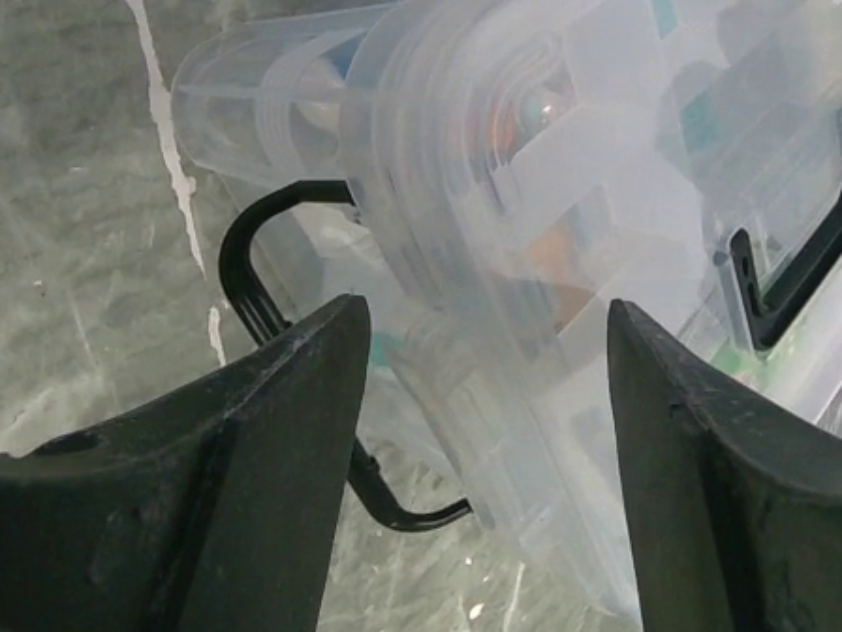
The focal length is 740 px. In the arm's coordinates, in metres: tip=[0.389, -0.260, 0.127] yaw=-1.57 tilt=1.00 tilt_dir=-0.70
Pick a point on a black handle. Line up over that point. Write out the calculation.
Black handle: at (826, 251)
Going straight down, the gripper lands at: (520, 317)
Gap right in the picture ≈ 0.109 m
Gap up in the picture ≈ 0.000 m
Picture right, in the arm's axes = (cos(yaw), sin(yaw)) = (cos(-1.57), sin(-1.57)) = (0.001, -1.000)
Picture up, in the arm's axes = (-sin(yaw), cos(yaw)) = (1.000, 0.001)
Move = gap right × picture right + gap up × picture up = 0.109 × (0.001, -1.000) + 0.000 × (1.000, 0.001) = (0.000, -0.109) m
New position = tip + move = (0.389, -0.260) + (0.000, -0.109) = (0.389, -0.369) m
Distance to move = √(0.000² + (-0.109)²) = 0.109 m
Lined up before moving (within 0.02 m)? 0.109 ≥ 0.02, so no
